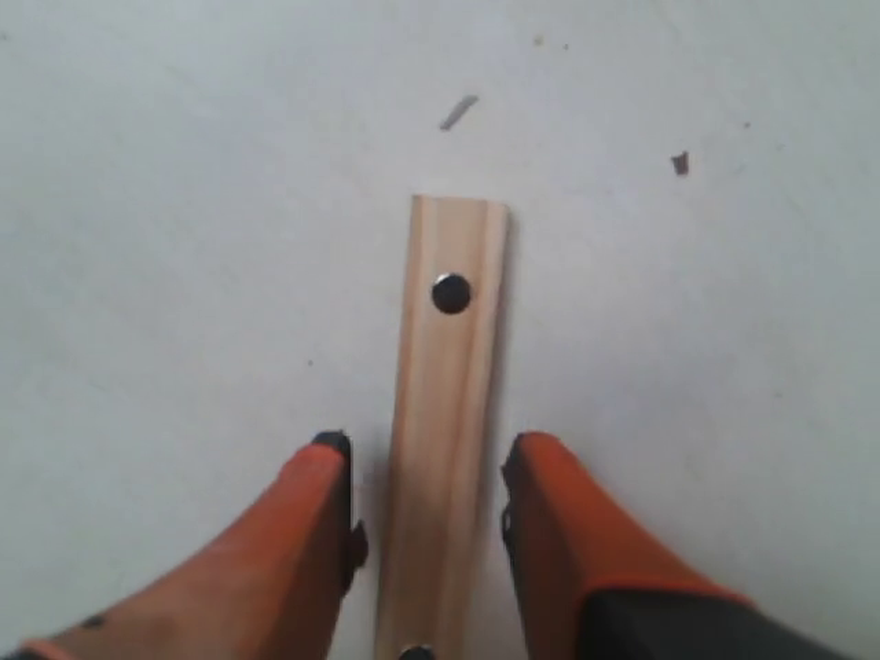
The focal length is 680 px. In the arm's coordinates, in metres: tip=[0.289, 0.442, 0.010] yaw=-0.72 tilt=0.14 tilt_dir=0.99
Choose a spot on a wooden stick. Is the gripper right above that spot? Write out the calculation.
Wooden stick: pixel (457, 234)
Spot straight below the gripper: (435, 475)
Error right in the image ≈ 0.003 m
Error up in the image ≈ 0.042 m
Image right, in the arm's axes = (cos(yaw), sin(yaw)) = (cos(-0.72), sin(-0.72)) = (0.752, -0.659)
Image up, in the arm's axes = (-sin(yaw), cos(yaw)) = (0.659, 0.752)
Move = error right × image right + error up × image up = 0.003 × (0.752, -0.659) + 0.042 × (0.659, 0.752) = (0.030, 0.030) m
New position = tip + move = (0.289, 0.442) + (0.030, 0.030) = (0.319, 0.472) m
Distance to move = √(0.030² + 0.030²) = 0.042 m
Lined up (within 0.02 m)? 0.042 ≥ 0.02, so no
